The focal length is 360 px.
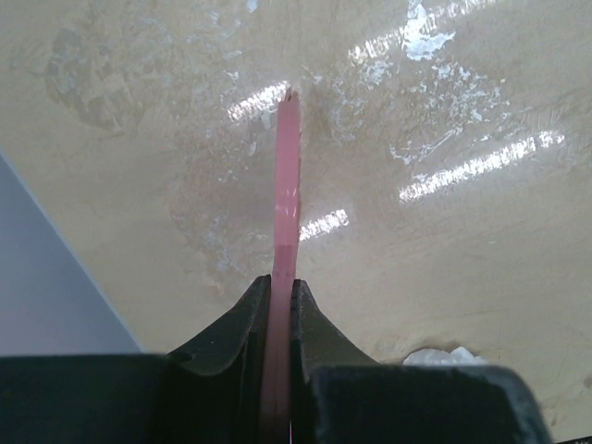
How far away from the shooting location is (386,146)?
28.0 cm

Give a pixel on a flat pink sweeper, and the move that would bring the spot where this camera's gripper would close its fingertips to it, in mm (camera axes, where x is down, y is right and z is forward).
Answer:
(288,185), offset (-41, 3, 0)

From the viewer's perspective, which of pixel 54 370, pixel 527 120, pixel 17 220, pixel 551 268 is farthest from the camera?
pixel 17 220

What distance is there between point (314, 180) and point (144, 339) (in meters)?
0.24

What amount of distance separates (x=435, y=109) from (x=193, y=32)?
18.6 cm

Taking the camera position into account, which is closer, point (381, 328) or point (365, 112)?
point (365, 112)

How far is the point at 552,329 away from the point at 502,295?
0.203 ft

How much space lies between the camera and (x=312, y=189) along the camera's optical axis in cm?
29.6

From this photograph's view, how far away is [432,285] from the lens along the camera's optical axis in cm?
32.0

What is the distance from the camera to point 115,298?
0.35m

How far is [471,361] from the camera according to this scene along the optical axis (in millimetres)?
341

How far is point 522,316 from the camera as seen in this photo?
32.5cm

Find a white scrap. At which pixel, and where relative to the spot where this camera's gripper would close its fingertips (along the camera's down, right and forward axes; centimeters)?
[434,355], offset (10.0, 13.4, 19.2)

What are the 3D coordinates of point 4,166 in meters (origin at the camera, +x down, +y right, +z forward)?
(-0.051, -0.259, 0.310)

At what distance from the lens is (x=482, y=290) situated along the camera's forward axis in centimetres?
31.8

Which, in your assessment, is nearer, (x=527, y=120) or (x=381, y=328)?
(x=527, y=120)

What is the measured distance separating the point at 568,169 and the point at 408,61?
15.0 centimetres

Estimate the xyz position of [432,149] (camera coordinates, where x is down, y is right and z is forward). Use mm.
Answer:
(-58, 101, 277)

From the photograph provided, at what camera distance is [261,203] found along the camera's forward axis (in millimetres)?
304
